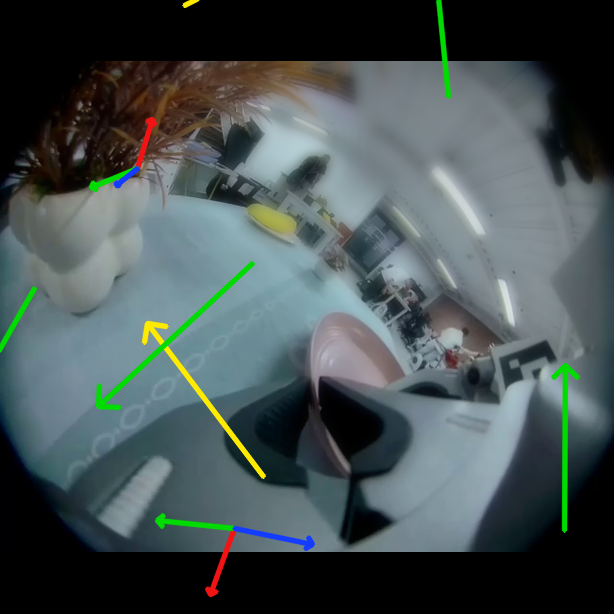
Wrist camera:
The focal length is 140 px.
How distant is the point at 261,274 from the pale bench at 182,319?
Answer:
0.133 m.
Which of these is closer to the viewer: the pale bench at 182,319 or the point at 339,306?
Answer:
The pale bench at 182,319.
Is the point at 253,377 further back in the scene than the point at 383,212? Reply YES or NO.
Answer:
NO.
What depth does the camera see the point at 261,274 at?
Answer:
0.211 m.
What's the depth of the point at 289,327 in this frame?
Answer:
0.180 m.
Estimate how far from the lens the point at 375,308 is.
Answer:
3.046 m.
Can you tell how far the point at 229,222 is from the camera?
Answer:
0.244 m.
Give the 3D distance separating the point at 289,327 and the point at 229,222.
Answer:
0.246 m.
